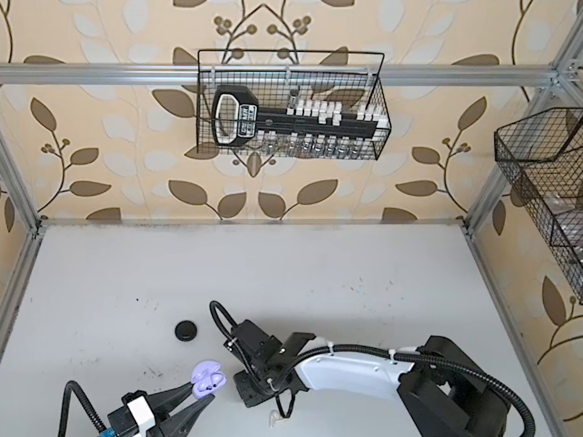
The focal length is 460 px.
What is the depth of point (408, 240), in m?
1.20
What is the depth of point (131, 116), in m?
1.01
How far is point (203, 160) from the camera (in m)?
1.12
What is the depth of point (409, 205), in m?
1.22
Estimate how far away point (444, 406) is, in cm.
50.0
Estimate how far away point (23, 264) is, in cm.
120.3
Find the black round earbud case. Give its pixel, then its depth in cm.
(185, 330), 101.0 cm
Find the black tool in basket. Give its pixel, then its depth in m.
(237, 119), 0.853 m
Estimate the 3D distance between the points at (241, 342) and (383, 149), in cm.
46.6
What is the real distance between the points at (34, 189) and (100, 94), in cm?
34.4
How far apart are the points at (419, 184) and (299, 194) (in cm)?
29.6
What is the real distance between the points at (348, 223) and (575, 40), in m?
0.58
